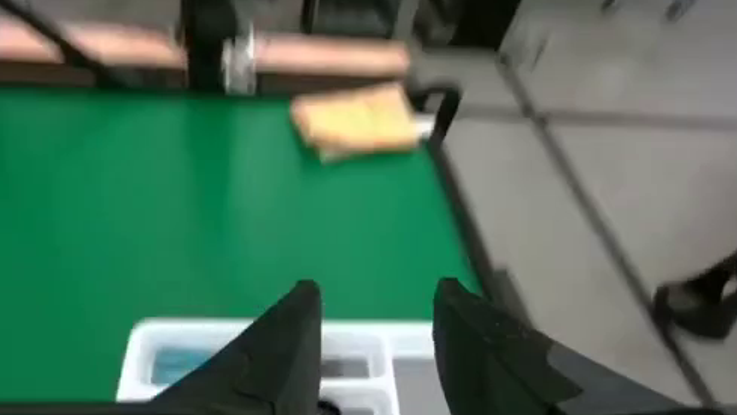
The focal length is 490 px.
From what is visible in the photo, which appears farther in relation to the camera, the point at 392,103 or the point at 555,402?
the point at 392,103

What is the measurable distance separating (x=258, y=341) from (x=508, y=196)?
6.934 feet

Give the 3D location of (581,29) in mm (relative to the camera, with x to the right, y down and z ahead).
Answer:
(1380, -1161, 3310)

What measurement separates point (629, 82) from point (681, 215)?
3.463 feet

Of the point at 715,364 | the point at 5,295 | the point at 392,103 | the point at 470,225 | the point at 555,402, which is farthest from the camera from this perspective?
the point at 715,364

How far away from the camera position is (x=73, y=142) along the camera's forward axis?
0.649 m

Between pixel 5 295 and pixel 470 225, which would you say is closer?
pixel 5 295

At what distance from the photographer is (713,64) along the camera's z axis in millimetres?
3357

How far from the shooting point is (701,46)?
349.7 cm

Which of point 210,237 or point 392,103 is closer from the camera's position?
point 210,237

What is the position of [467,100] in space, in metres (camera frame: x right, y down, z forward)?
(0.497, -0.540, 2.521)

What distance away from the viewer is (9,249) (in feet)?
1.727

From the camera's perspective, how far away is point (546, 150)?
2369mm

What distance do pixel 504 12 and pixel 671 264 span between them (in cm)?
157.0

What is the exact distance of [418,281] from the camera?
2.075 ft

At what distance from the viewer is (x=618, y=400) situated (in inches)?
2.45

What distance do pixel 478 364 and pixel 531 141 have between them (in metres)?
2.453

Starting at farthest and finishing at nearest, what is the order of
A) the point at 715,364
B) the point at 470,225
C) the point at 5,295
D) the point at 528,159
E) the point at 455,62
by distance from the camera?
the point at 455,62 > the point at 528,159 > the point at 715,364 > the point at 470,225 > the point at 5,295

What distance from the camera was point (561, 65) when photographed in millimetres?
2945

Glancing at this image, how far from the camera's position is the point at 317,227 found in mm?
653

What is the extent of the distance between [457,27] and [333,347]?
2.608m

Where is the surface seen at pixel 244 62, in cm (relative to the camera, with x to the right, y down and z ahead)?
(-20.8, -24.2, 80.6)

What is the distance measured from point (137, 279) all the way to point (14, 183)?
0.223 metres
